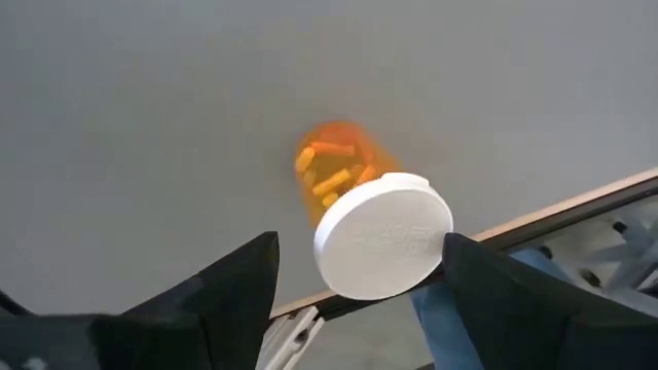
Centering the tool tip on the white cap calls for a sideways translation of 0.5cm to the right.
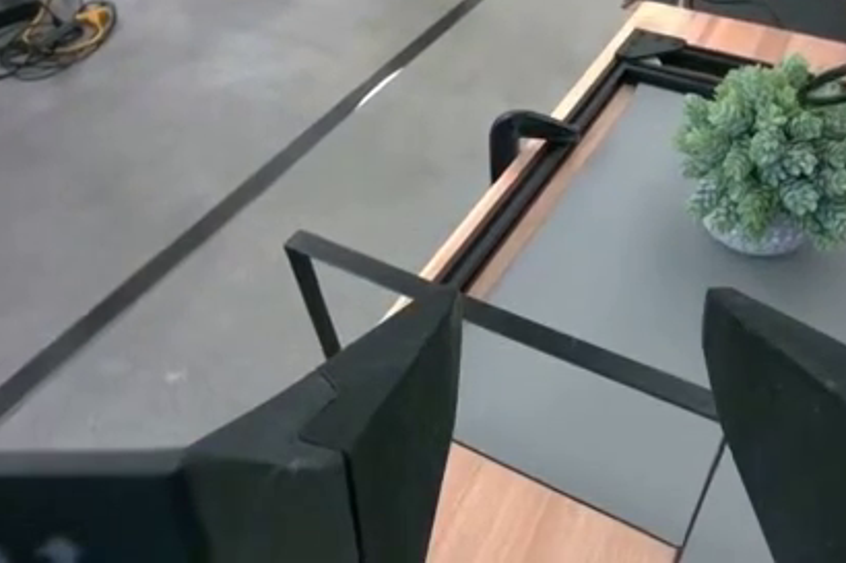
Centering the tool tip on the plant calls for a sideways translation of 15.9cm to the right.
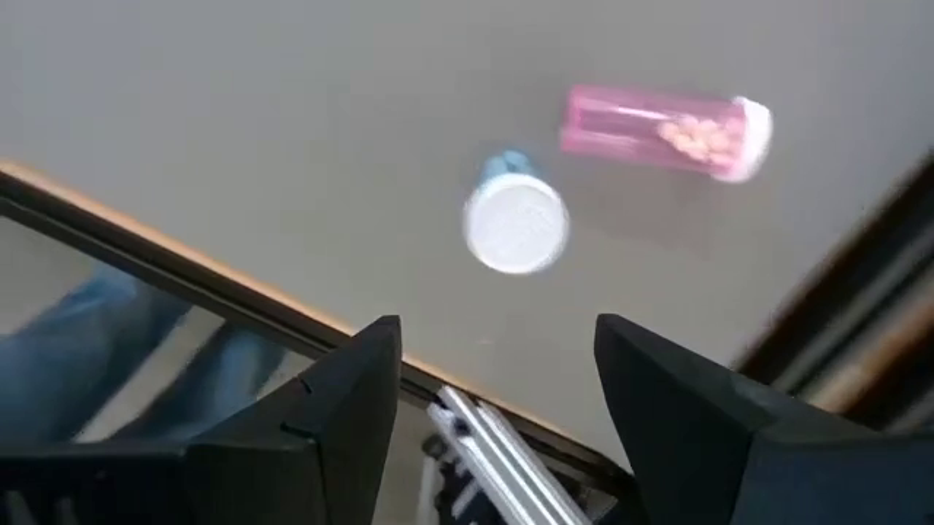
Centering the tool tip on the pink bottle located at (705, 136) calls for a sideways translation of 6.8cm to the right.
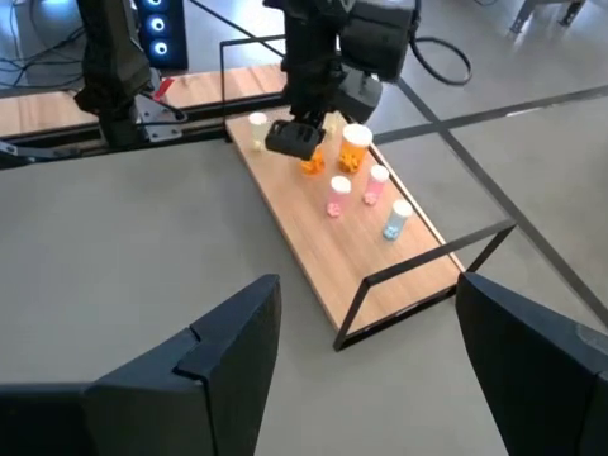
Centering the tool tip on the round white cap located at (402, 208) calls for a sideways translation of 7.0cm to the right.
